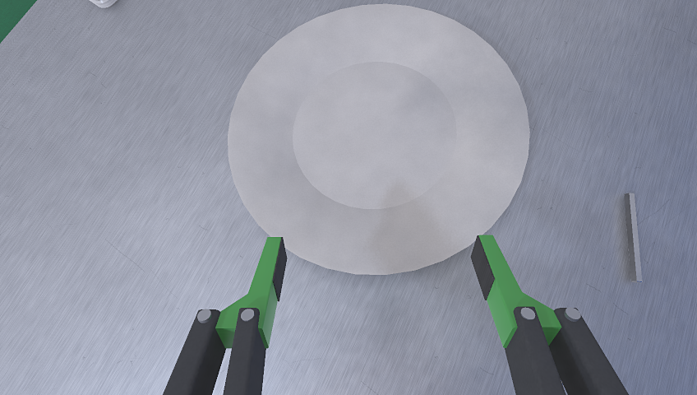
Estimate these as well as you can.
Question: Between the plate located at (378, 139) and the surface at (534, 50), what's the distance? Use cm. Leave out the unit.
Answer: 13.8

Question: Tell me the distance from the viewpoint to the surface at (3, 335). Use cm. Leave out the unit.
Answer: 23.9

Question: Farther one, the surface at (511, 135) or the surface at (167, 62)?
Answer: surface at (167, 62)

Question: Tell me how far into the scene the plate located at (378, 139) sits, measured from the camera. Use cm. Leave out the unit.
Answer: 25.2

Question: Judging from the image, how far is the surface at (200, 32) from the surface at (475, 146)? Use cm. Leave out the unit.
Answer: 24.7

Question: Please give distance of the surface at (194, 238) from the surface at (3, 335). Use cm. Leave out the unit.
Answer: 14.2

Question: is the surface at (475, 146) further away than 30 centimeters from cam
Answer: No

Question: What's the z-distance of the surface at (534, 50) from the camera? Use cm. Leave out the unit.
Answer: 26.5

